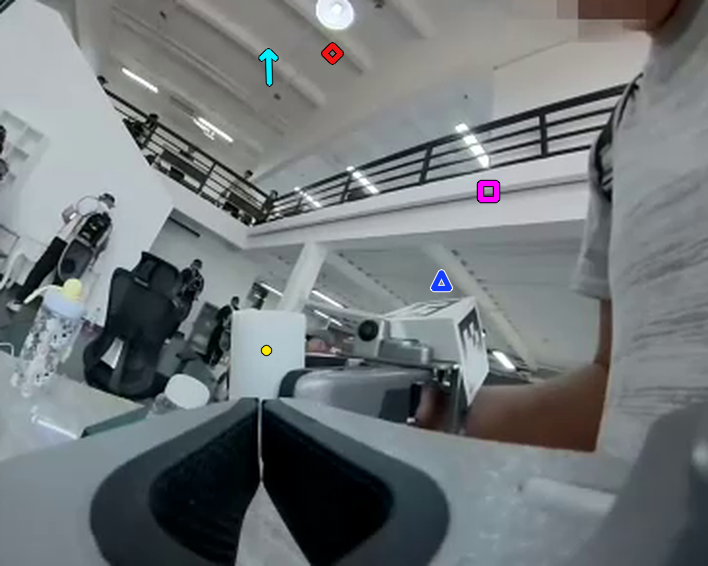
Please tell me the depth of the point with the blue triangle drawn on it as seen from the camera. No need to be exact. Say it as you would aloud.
four hundred fourteen centimetres
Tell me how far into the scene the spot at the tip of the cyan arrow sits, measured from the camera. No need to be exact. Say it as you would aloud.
four hundred thirty-seven centimetres
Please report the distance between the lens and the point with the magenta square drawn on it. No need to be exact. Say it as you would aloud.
two hundred twenty-eight centimetres
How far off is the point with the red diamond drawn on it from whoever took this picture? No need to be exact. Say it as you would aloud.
four hundred thirty-four centimetres
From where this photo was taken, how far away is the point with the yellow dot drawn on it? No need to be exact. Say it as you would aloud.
fourteen centimetres
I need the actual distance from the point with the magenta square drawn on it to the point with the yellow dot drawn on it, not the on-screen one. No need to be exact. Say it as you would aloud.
two hundred fifty-three centimetres
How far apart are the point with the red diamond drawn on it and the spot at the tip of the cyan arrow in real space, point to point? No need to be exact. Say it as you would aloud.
one hundred twenty-four centimetres
